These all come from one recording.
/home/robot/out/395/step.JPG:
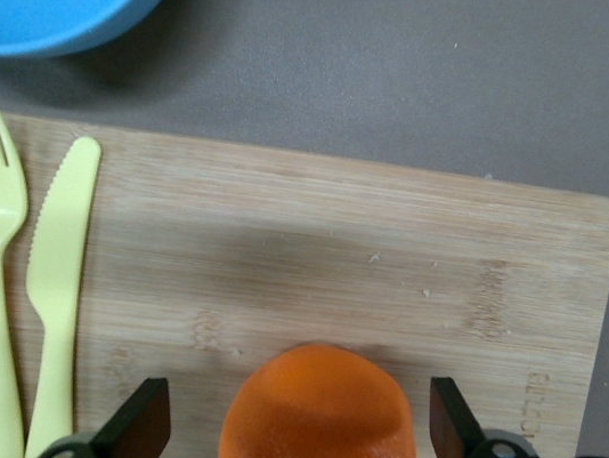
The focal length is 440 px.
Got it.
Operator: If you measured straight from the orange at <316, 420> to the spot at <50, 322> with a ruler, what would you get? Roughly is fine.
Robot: 121 mm
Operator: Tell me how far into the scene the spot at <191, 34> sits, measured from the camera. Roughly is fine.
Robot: 193 mm
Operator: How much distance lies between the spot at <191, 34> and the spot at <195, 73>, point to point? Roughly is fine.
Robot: 17 mm
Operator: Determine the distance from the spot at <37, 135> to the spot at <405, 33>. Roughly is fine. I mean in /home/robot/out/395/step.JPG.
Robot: 162 mm
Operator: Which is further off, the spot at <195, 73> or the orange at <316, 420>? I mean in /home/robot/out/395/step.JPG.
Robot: the spot at <195, 73>
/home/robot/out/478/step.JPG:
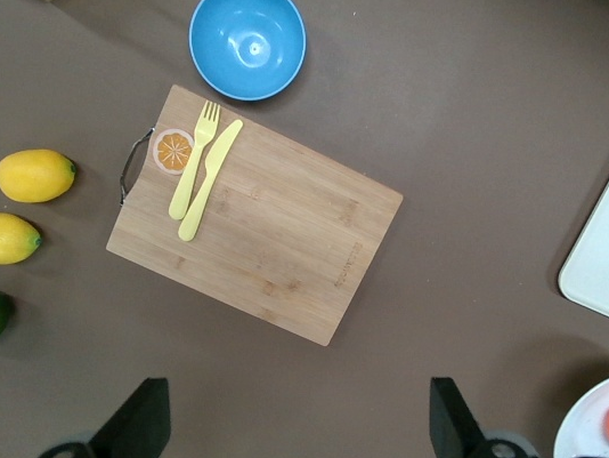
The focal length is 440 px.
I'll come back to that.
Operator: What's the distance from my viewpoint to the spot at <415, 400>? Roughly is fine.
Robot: 651 mm
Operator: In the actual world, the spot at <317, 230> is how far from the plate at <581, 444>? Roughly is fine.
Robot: 530 mm
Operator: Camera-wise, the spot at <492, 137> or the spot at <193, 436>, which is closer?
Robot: the spot at <492, 137>
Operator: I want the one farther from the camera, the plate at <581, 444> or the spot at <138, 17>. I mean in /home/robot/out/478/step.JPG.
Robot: the plate at <581, 444>
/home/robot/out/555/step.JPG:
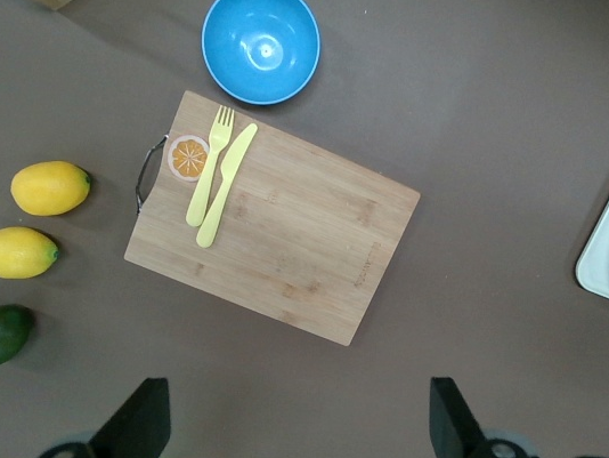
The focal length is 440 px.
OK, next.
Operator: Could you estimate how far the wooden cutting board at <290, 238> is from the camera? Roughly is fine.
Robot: 590 mm
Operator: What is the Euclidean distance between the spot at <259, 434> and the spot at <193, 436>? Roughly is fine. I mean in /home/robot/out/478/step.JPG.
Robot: 97 mm
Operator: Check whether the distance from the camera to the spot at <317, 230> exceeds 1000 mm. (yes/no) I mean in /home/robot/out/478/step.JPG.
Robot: no
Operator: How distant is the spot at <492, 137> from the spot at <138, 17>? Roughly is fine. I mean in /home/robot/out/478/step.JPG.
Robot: 481 mm
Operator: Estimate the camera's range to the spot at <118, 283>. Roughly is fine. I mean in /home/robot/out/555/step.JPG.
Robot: 614 mm
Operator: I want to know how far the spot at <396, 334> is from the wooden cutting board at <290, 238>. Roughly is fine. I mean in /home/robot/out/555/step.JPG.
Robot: 210 mm
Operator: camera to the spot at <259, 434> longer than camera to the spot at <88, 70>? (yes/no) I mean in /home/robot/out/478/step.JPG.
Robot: yes
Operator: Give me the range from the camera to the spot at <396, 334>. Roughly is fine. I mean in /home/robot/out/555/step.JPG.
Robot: 633 mm
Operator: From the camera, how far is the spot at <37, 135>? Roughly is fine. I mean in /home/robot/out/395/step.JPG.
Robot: 184 mm
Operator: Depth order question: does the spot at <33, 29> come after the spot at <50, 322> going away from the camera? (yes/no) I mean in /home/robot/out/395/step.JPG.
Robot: no
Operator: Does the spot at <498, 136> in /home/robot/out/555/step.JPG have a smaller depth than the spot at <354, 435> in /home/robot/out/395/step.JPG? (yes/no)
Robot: no
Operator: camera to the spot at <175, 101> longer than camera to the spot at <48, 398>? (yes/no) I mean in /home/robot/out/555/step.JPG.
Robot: no
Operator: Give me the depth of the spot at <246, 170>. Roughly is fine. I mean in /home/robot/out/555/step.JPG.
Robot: 571 mm
